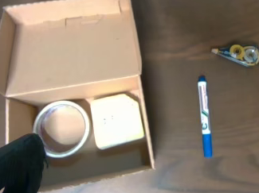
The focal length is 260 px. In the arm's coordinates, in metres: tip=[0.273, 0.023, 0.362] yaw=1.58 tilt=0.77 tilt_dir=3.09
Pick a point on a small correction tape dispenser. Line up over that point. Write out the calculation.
Small correction tape dispenser: pixel (238, 55)
Where the gripper would land: (155, 149)
Offset right in the picture ≈ 0.156 m
Offset up in the picture ≈ 0.174 m
Picture right, in the arm's axes = (cos(yaw), sin(yaw)) = (cos(1.58), sin(1.58)) = (-0.009, 1.000)
Picture up, in the arm's axes = (-sin(yaw), cos(yaw)) = (-1.000, -0.009)
Move = offset right · picture right + offset up · picture up = 0.156 · (-0.009, 1.000) + 0.174 · (-1.000, -0.009) = (-0.175, 0.154) m
New position = tip + move = (0.273, 0.023) + (-0.175, 0.154) = (0.098, 0.177) m
Length of the move = √((-0.175)² + 0.154²) = 0.233 m
Lined up already (within 0.02 m)? 0.233 ≥ 0.02, so no
